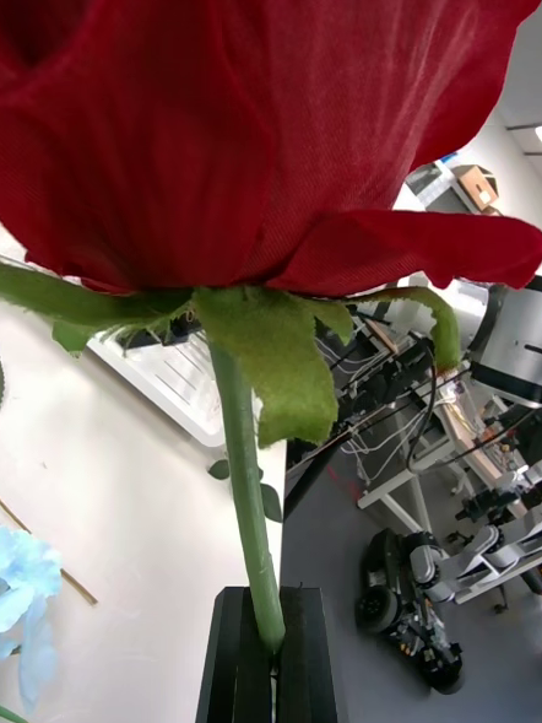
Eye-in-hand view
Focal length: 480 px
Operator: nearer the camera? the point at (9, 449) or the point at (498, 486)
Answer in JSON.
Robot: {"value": "point at (9, 449)"}
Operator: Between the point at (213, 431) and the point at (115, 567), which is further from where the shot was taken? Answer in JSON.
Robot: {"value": "point at (213, 431)"}
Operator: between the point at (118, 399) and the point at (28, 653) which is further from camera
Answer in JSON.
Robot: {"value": "point at (118, 399)"}
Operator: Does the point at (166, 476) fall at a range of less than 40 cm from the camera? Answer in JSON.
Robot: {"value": false}
